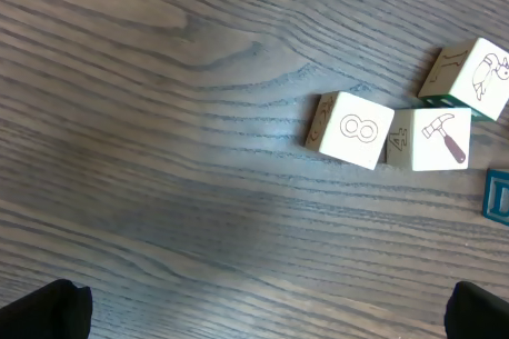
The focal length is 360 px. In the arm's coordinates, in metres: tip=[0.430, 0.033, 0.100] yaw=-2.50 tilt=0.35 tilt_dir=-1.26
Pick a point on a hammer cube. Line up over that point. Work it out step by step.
Hammer cube: at (428, 136)
Going straight down, the gripper lands at: (229, 212)
Error right in the picture ≈ 0.094 m
Error up in the picture ≈ 0.044 m
Picture right, in the arm's axes = (cos(yaw), sin(yaw)) = (cos(-2.50), sin(-2.50)) = (-0.801, -0.598)
Picture up, in the arm's axes = (-sin(yaw), cos(yaw)) = (0.598, -0.801)
Move = error right × picture right + error up × picture up = 0.094 × (-0.801, -0.598) + 0.044 × (0.598, -0.801) = (-0.049, -0.091) m
New position = tip + move = (0.430, 0.033) + (-0.049, -0.091) = (0.381, -0.058) m
Distance to move = √((-0.049)² + (-0.091)²) = 0.103 m
Lined up already (within 0.02 m)? 0.103 ≥ 0.02, so no
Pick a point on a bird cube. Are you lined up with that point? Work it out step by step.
Bird cube: at (476, 72)
Going straight down, the gripper lands at: (229, 212)
Error right in the picture ≈ 0.116 m
Error up in the picture ≈ 0.073 m
Picture right, in the arm's axes = (cos(yaw), sin(yaw)) = (cos(-2.50), sin(-2.50)) = (-0.801, -0.598)
Picture up, in the arm's axes = (-sin(yaw), cos(yaw)) = (0.598, -0.801)
Move = error right × picture right + error up × picture up = 0.116 × (-0.801, -0.598) + 0.073 × (0.598, -0.801) = (-0.049, -0.128) m
New position = tip + move = (0.430, 0.033) + (-0.049, -0.128) = (0.381, -0.095) m
Distance to move = √((-0.049)² + (-0.128)²) = 0.137 m
Lined up (within 0.02 m)? 0.137 ≥ 0.02, so no
